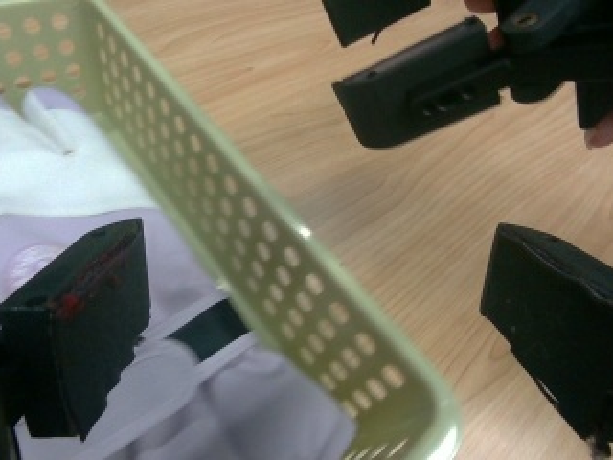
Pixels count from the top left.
Point column 184, row 117 or point column 424, row 140, farther from camera?
[A] point column 184, row 117 [B] point column 424, row 140
=> B
Point column 12, row 92 or point column 240, row 407, farther from camera?
[A] point column 240, row 407 [B] point column 12, row 92
=> B
Point column 579, row 322 or point column 435, row 121, farther from camera?
[A] point column 579, row 322 [B] point column 435, row 121
=> B
Where along the depth axis is point column 376, row 296, counting from the camera?
[A] 0.098 metres [B] 0.061 metres [C] 0.157 metres [D] 0.253 metres
=> D
Distance from point column 435, row 121 to point column 12, row 92?
[A] 0.791 metres [B] 0.139 metres [C] 0.443 metres [D] 0.248 metres
=> D
Distance, point column 376, row 296 to point column 579, row 322?
[A] 0.181 metres [B] 0.100 metres [C] 0.055 metres [D] 0.030 metres
=> A
